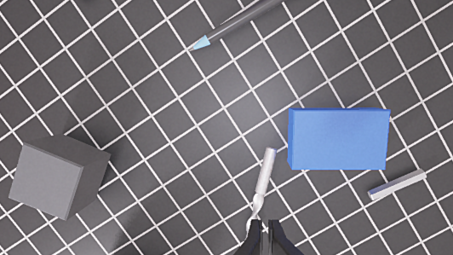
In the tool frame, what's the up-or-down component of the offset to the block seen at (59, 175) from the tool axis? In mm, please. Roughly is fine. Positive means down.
-29
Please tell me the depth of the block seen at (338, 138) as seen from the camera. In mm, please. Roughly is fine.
197
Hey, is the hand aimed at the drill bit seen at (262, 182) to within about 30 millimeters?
Yes.
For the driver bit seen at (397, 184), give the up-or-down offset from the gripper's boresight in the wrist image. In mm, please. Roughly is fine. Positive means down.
-15
